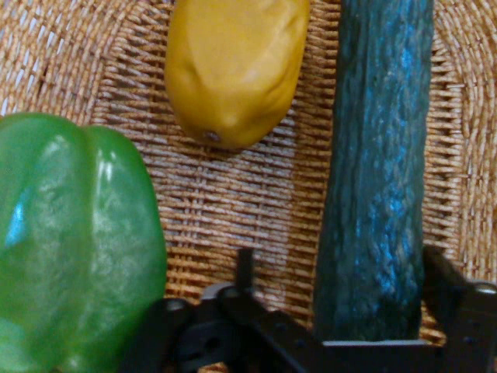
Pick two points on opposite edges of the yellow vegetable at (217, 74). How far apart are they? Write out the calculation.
Actual size ~ 5.0 cm
Opposite edges: (165, 74), (298, 74)
Size in the image = 298 - 165 = 133 px
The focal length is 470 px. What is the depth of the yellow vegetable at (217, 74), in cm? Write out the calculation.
Depth = focal length * actual size / size in the image = 470 * 5.0 / 133 = 17.7 cm
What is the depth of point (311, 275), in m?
0.207
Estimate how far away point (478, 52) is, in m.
0.228
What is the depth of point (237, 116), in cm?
17.2
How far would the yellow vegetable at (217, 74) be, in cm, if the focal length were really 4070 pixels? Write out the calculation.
Depth = focal length * actual size / size in the image = 4070 * 5.0 / 133 = 153.0 cm
